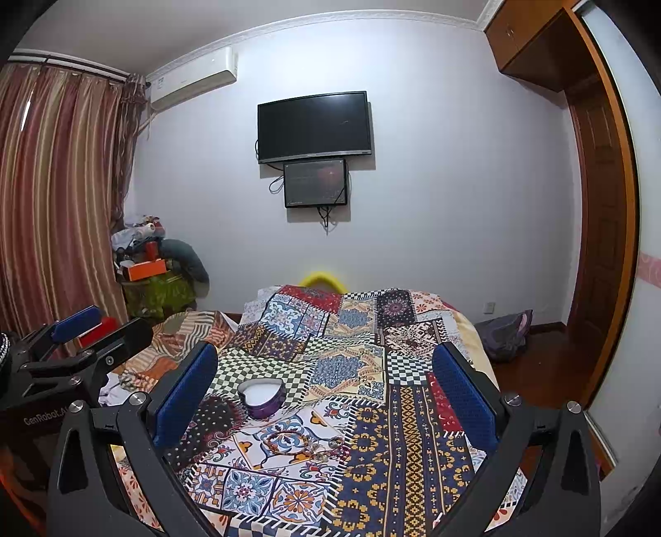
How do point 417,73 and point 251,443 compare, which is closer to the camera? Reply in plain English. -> Point 251,443.
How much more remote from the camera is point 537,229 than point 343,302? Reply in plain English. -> By about 0.30 m.
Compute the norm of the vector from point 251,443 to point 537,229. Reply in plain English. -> ~2.01 m
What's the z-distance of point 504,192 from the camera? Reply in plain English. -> The depth is 1.32 m.
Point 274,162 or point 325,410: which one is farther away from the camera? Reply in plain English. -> Point 274,162 is farther.
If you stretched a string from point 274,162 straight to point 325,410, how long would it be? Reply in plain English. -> Roughly 1.50 m.
